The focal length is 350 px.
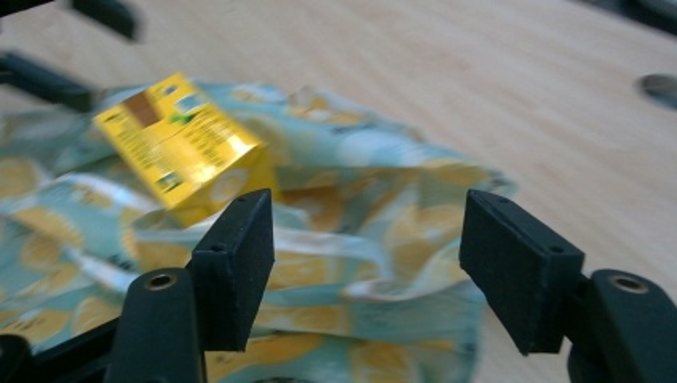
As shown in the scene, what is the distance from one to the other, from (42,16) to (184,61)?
217 mm

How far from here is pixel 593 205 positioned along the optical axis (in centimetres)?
23.3

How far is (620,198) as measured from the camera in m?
0.235

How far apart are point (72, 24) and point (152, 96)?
369 mm

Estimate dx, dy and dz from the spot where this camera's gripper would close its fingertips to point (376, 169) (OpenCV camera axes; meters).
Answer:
(0.011, -0.017, 0.066)

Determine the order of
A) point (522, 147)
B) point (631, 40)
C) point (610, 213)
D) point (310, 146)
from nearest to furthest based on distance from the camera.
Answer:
1. point (310, 146)
2. point (610, 213)
3. point (522, 147)
4. point (631, 40)

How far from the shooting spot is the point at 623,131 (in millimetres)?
271

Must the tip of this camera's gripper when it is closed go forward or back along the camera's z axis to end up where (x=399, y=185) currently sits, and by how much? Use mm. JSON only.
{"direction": "forward", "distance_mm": 67}

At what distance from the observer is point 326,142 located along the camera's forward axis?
18.2 cm

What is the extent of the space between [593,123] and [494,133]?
0.082 meters

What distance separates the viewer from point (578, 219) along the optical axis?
226 millimetres

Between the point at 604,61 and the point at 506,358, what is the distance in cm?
30.2

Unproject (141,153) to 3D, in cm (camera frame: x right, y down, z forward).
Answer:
(-7.2, -1.4, 12.7)

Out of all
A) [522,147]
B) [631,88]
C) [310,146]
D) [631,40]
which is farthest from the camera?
[631,40]

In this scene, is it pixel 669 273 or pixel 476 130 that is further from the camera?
pixel 476 130

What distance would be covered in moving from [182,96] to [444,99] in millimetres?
224

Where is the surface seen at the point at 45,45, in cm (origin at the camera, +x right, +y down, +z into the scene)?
(-31.2, -15.6, 36.8)

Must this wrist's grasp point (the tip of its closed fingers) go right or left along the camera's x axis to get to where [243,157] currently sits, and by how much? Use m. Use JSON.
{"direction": "left", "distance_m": 0.043}

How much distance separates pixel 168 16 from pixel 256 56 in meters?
0.142

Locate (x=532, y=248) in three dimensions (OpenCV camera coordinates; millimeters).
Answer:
(40, 12, 71)

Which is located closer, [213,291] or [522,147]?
[213,291]

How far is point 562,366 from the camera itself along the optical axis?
7.00 inches

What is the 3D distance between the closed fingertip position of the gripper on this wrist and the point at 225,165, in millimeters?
52

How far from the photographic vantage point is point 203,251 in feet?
0.223

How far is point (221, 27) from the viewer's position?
0.379 m

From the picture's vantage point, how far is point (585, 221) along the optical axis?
0.226 metres
